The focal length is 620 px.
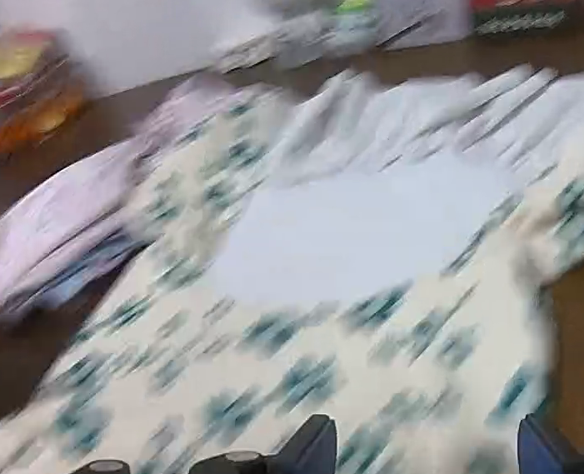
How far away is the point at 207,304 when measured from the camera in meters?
0.361

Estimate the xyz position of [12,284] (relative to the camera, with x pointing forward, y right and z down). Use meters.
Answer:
(0.455, -0.224, 0.033)

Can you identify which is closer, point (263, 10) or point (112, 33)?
point (263, 10)

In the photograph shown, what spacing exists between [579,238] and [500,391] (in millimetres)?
87

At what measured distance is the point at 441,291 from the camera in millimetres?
277

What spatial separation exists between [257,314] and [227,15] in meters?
0.548

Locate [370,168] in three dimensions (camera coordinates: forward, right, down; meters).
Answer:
(0.403, 0.050, -0.045)

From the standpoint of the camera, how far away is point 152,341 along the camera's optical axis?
0.354 meters

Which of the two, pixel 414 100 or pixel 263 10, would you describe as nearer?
pixel 414 100

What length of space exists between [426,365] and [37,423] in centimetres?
23.3

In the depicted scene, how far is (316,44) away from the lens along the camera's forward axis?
2.158 feet

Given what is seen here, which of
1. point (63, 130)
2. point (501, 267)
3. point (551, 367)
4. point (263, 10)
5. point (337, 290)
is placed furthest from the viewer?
point (63, 130)

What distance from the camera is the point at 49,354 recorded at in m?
0.404

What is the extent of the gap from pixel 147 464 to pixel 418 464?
137 millimetres

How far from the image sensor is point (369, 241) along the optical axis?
1.122 feet

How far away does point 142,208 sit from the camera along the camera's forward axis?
431 mm

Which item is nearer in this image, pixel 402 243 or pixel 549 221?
pixel 549 221

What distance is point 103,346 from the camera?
370 mm

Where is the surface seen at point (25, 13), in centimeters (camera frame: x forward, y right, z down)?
(93.9, -46.7, -37.4)

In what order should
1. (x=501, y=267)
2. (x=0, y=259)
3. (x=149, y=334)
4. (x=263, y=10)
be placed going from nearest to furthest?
(x=501, y=267), (x=149, y=334), (x=0, y=259), (x=263, y=10)

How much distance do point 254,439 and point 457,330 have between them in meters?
0.102

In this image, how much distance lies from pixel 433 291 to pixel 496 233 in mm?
41

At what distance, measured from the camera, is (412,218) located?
33.8 centimetres
